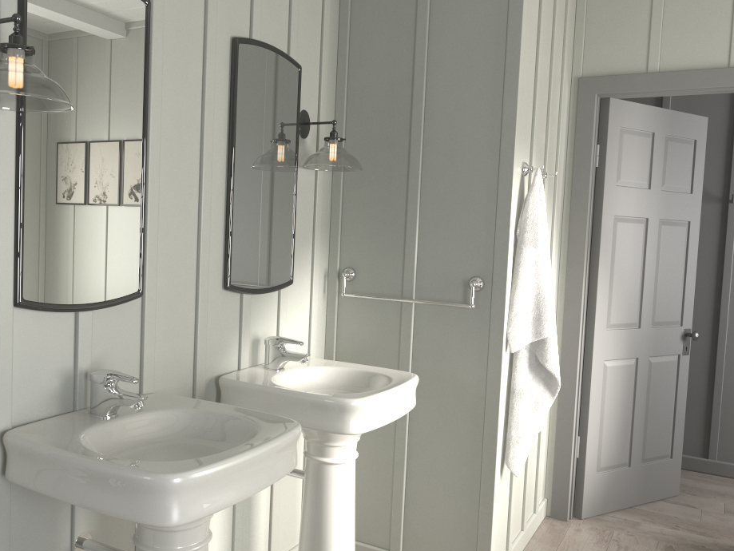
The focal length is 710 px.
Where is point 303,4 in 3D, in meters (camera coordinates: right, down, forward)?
(-0.24, -1.03, 2.68)

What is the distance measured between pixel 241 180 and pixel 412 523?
155 centimetres

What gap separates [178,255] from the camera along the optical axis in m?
2.13

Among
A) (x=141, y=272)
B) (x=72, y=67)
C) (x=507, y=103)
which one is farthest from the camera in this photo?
(x=507, y=103)

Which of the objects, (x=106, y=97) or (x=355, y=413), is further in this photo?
(x=355, y=413)

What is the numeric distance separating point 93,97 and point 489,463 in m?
1.91

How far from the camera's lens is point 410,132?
9.28ft

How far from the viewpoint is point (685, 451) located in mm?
4600

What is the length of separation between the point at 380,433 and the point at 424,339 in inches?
17.4

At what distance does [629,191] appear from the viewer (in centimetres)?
365

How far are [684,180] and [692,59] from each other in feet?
2.55

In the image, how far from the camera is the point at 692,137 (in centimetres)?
390

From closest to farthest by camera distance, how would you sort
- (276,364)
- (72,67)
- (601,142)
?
(72,67), (276,364), (601,142)

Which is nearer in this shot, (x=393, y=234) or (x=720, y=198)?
(x=393, y=234)

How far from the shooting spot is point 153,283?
6.63 feet

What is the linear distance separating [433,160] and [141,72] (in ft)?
4.09

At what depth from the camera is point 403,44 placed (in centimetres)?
283

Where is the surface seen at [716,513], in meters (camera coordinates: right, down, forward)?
(1.83, 1.26, 3.86)

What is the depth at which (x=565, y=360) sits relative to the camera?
359cm

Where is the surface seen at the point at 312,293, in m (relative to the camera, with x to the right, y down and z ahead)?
(-0.22, 0.07, 2.87)

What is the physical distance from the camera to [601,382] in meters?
3.64

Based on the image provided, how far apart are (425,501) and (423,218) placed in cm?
113
